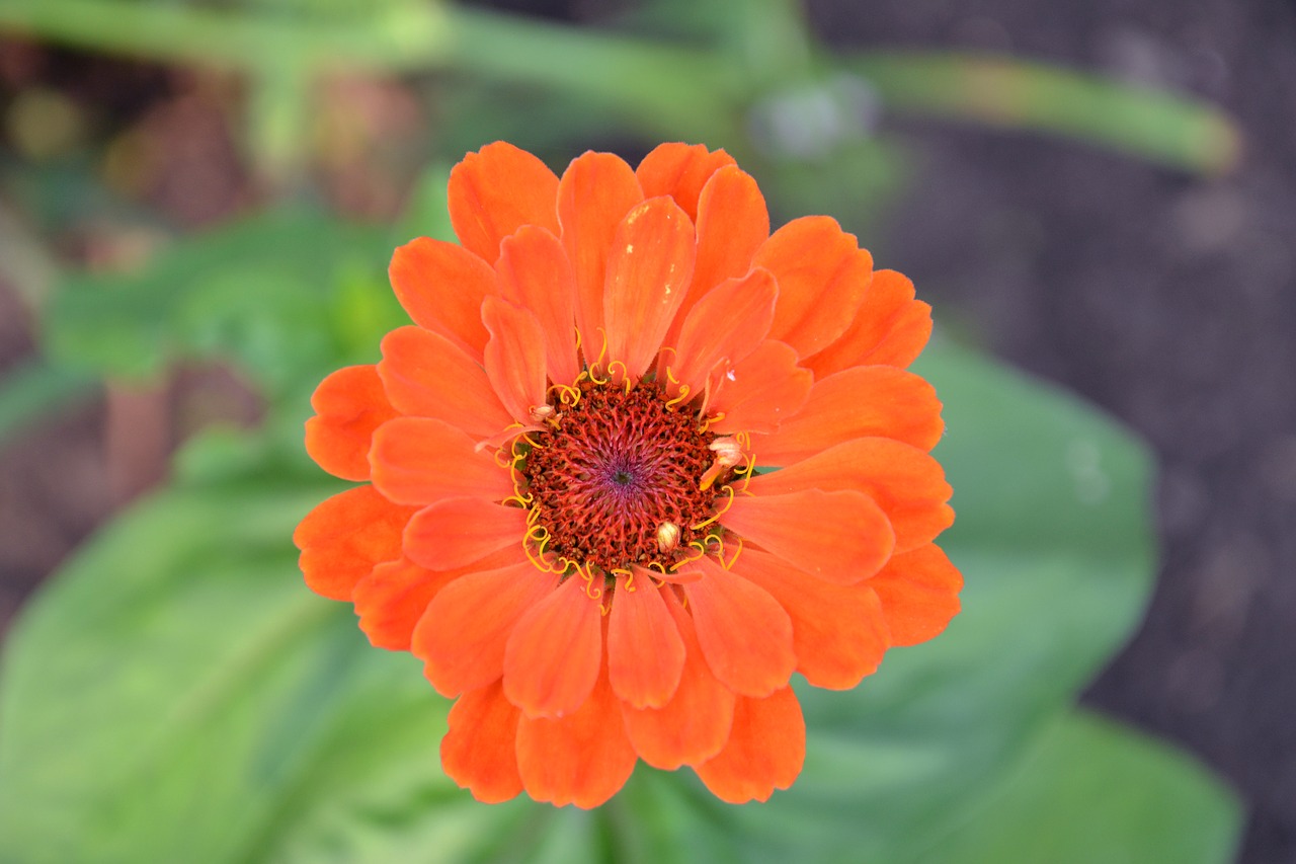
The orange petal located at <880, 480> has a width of 0.4 inches.
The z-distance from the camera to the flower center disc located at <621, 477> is 6.6 inches.
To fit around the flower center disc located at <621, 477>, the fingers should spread 0.8 inches.
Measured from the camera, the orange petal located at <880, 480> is 5.8 inches away.
